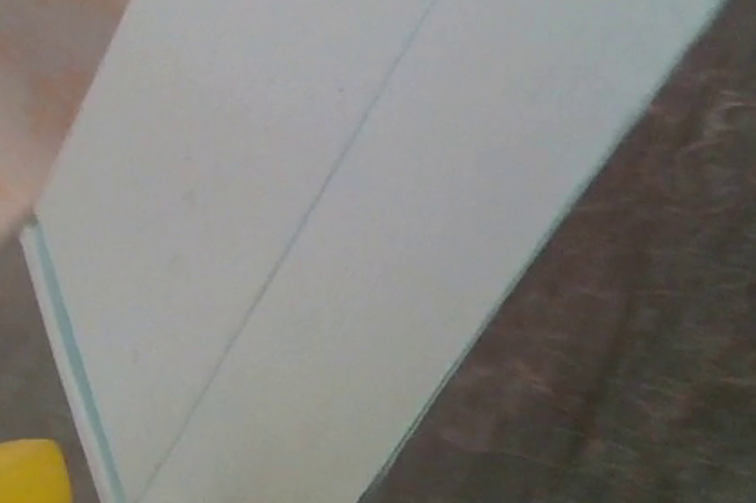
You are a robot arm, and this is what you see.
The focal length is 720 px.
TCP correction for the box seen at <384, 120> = 5 mm to the left, 36 mm up
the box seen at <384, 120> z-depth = 105 mm
